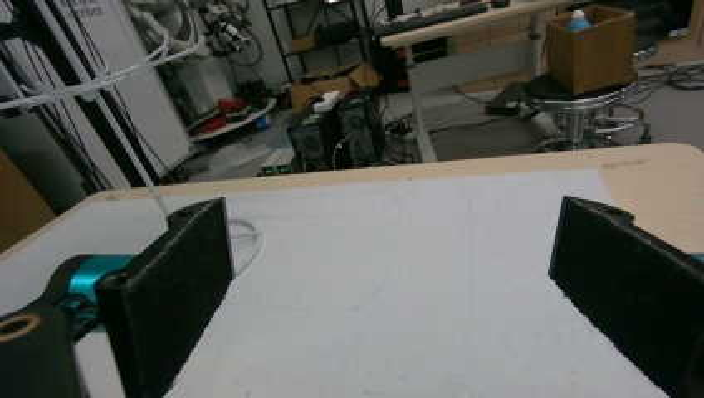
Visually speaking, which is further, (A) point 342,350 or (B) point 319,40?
(B) point 319,40

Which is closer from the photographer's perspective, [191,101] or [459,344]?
[459,344]

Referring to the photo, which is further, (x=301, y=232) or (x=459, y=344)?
(x=301, y=232)

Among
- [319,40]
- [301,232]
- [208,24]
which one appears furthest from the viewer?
[319,40]

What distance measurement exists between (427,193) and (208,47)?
9.003 ft

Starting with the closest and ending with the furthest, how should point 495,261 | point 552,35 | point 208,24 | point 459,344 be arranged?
point 459,344 → point 495,261 → point 552,35 → point 208,24

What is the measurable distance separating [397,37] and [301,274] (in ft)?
4.054

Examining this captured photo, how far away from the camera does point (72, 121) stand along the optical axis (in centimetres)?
127.8

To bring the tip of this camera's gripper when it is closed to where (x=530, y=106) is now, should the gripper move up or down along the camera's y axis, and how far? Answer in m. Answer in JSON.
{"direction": "up", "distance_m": 0.289}

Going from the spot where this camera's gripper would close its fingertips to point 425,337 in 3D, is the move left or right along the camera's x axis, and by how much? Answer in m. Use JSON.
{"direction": "right", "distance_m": 0.046}

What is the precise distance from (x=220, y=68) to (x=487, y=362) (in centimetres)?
309.8

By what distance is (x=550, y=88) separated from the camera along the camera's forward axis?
1064mm

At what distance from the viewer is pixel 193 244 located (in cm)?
8.5

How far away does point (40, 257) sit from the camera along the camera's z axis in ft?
1.761

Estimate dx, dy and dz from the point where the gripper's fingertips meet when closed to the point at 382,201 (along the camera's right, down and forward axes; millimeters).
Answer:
(29, -7, 318)

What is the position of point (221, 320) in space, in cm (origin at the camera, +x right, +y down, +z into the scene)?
(-11.9, 11.1, 33.0)

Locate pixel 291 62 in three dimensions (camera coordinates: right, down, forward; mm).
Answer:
(-524, -1217, 3170)

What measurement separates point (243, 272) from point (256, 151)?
2.033 m

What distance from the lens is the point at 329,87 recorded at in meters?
2.449

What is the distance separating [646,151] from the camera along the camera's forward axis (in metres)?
0.388

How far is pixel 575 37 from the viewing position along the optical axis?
920 mm

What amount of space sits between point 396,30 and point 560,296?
1363 mm

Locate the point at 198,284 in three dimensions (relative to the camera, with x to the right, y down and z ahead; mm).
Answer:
(-36, 20, 86)

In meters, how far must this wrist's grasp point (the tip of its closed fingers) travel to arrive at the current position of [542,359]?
0.188

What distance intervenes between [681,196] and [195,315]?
1.338 ft

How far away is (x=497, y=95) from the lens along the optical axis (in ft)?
6.554

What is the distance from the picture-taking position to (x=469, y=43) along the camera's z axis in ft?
6.759
